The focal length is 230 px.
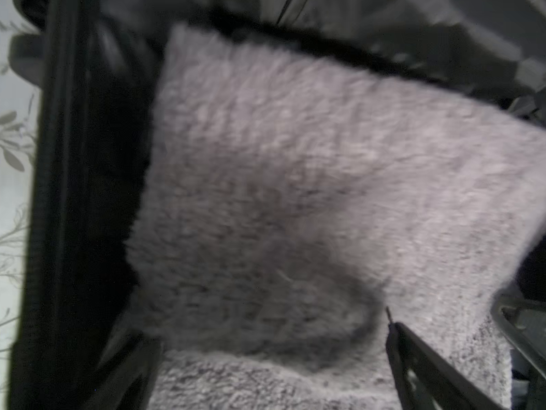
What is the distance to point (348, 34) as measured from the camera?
125mm

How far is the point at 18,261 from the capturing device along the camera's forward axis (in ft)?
0.474

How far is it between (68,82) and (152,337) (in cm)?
8.4

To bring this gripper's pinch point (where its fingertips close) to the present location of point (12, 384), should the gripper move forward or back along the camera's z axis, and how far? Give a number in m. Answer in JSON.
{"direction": "back", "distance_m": 0.035}

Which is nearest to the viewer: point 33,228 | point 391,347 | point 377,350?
point 33,228

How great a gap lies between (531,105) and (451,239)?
19.4cm

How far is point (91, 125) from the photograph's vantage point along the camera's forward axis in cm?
7.1

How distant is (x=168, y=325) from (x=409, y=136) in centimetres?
11.7

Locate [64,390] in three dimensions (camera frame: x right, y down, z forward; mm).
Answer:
(-61, 50, 67)

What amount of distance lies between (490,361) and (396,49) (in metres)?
0.194

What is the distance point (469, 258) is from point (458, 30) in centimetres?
11.7

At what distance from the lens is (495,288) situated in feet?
0.466

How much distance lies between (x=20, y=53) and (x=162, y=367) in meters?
0.148

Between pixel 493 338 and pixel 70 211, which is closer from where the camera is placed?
pixel 70 211

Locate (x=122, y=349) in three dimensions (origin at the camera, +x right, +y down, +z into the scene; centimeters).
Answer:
(-5.1, 4.6, 7.8)

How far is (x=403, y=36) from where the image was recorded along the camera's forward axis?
0.128m

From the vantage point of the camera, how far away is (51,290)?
6.2 centimetres

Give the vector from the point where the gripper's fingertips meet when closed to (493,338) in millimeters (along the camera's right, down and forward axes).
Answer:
(146, 31, 56)

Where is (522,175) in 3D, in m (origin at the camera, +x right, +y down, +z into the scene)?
(0.120, -0.014, 0.110)

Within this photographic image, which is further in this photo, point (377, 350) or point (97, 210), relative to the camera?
point (377, 350)

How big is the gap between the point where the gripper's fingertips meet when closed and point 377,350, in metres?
0.058

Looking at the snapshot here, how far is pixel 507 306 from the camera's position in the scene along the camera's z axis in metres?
0.143

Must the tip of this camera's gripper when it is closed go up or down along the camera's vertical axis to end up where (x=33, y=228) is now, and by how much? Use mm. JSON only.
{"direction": "up", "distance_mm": 45}

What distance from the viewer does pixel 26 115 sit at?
0.144m

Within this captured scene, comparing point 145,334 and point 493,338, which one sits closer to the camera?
point 145,334

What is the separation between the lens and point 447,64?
152 millimetres

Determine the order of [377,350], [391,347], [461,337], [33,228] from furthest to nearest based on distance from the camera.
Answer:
[461,337]
[377,350]
[391,347]
[33,228]
